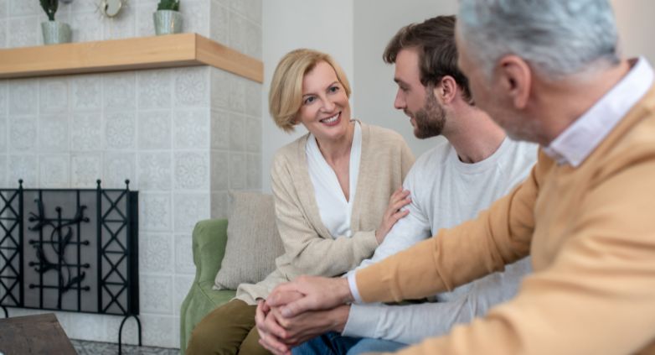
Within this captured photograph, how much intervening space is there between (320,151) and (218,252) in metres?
0.65

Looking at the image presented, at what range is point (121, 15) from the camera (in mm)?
2986

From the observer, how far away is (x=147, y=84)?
2.97 m

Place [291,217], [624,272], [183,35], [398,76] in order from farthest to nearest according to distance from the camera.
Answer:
[183,35], [291,217], [398,76], [624,272]

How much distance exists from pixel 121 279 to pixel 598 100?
2685 mm

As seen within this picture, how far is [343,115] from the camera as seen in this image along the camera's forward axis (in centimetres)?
205

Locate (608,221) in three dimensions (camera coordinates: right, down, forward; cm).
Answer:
(27, 4, 58)

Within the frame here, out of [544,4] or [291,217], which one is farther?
[291,217]

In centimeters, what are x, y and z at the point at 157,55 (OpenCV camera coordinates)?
(-79, -56, 281)

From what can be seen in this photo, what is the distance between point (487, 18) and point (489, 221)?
426 millimetres

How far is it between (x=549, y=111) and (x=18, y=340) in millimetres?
1438

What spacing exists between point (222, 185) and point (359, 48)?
1.00m

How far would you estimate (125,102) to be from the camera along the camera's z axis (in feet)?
9.89

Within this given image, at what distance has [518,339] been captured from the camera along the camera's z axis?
570 millimetres

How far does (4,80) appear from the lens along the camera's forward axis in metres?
3.25

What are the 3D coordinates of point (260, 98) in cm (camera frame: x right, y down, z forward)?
(-37, -44, 336)

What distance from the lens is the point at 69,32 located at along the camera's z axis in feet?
10.0

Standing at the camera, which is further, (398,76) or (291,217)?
(291,217)

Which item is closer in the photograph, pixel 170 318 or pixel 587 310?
pixel 587 310

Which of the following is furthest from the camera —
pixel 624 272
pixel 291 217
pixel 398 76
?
pixel 291 217

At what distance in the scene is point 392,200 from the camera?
1.64 metres

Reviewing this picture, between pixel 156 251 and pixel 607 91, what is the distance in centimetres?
261

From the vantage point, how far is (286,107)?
6.77 ft
